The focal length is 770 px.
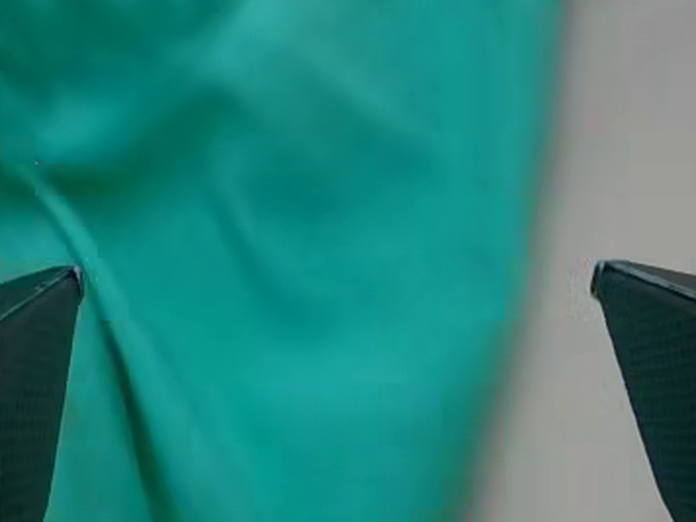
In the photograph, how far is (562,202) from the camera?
0.18 m

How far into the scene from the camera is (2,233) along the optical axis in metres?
0.17

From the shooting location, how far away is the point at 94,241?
179 millimetres

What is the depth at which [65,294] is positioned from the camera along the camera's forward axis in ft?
0.30

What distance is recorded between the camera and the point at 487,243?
0.585 feet

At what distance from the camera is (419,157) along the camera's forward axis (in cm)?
19.2

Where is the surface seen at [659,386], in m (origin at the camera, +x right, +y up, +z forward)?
(0.036, -0.014, 0.094)

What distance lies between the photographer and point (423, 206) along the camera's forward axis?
18.6 cm

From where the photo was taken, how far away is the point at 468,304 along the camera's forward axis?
169 mm

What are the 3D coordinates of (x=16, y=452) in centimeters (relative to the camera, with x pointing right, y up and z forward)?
(-3.3, -1.9, 7.4)

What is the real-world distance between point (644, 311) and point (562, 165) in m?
0.10

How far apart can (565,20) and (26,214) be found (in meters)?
0.15

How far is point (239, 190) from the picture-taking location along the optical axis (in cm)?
18.7

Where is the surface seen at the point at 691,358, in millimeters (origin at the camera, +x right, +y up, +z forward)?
(36, -10, 87)
